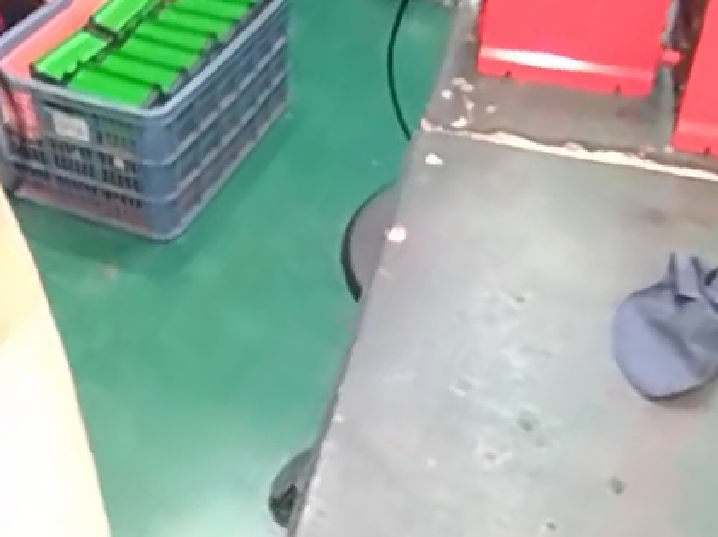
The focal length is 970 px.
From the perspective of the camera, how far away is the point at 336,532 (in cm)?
57.5

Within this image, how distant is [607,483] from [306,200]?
1271 mm

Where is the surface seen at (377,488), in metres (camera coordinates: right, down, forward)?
(0.011, 0.132, 0.594)

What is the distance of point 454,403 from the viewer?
0.658 m

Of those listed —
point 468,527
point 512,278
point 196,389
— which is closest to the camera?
point 468,527

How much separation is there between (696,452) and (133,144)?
1.226 metres

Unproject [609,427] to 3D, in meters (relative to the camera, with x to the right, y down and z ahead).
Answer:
(0.162, 0.102, 0.636)

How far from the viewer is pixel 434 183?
835mm

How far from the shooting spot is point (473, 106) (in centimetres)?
88.4

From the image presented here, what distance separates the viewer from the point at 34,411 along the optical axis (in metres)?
0.335

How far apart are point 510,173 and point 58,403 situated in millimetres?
556

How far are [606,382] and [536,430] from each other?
6.7 cm

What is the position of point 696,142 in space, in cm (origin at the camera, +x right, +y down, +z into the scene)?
(29.1, -10.9, 83.4)

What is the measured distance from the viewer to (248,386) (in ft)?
5.148

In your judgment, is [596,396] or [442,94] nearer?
[596,396]

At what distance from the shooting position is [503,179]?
0.822 metres

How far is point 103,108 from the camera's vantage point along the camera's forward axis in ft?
5.302

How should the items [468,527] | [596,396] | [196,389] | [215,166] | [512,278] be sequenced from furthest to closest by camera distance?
[215,166]
[196,389]
[512,278]
[596,396]
[468,527]

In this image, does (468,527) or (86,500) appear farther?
(468,527)

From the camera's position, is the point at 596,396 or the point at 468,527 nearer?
the point at 468,527

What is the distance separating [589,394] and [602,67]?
37.7cm

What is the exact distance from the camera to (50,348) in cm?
33.5

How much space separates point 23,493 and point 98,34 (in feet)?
4.741
